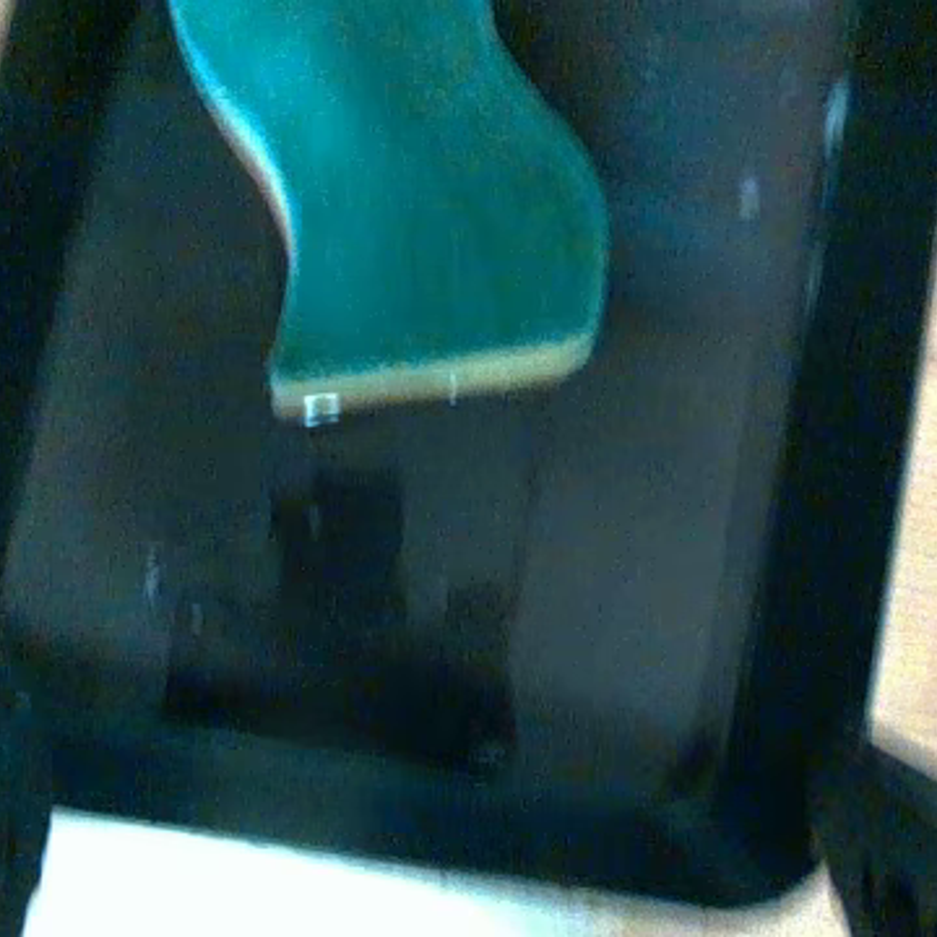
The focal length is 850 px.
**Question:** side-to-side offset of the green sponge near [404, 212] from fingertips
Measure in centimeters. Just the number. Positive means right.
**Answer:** -0.5

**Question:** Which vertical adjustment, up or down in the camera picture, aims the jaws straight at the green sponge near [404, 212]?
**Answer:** up

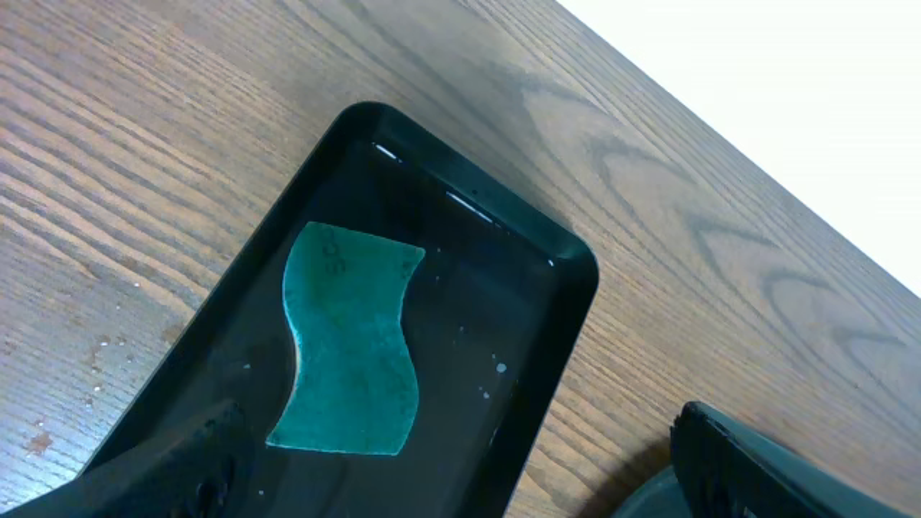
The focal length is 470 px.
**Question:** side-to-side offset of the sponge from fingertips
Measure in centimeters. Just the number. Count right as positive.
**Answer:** -5.9

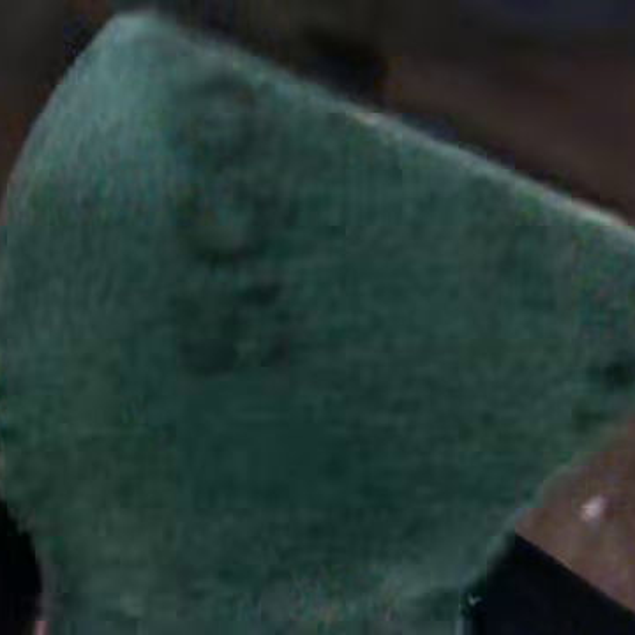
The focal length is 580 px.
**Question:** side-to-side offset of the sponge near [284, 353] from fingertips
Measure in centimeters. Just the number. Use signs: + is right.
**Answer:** 0.7

